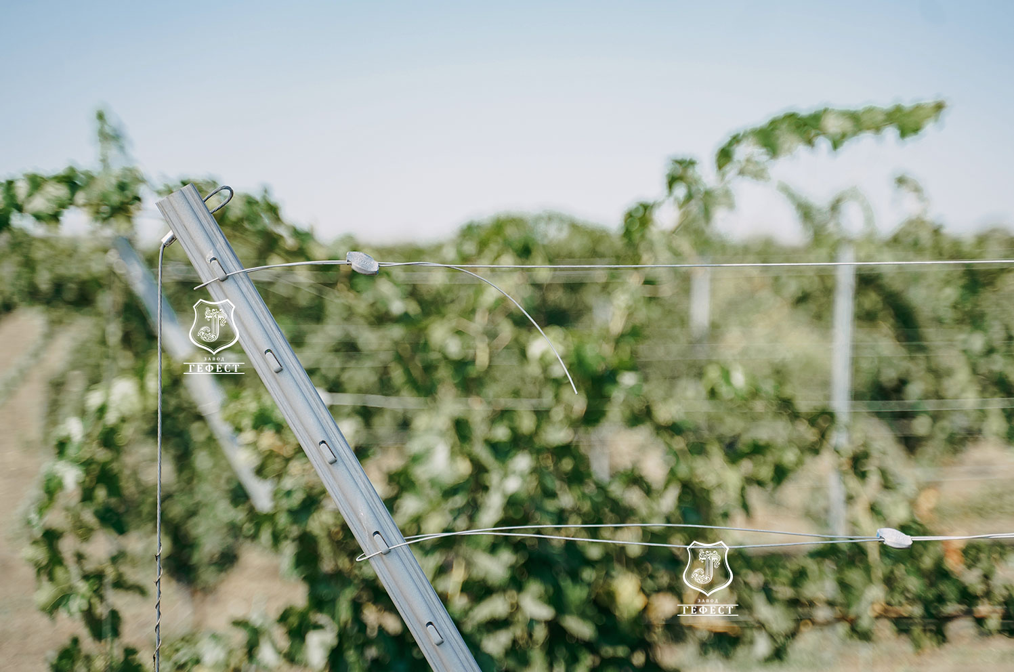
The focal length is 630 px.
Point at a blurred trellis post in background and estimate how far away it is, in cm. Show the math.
Position in the image: (840, 382)
Endpoints: (836, 532), (846, 242)
Apparent size = √((846 - 836)² + (532 - 242)²) = 290 px
Real size ≈ 100.0 cm
Distance = focal length · real size / apparent size = 630 · 100.0 / 290 = 217.2 cm
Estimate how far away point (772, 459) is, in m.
1.337
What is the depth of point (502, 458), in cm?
134.7
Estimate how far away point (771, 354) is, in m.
2.787
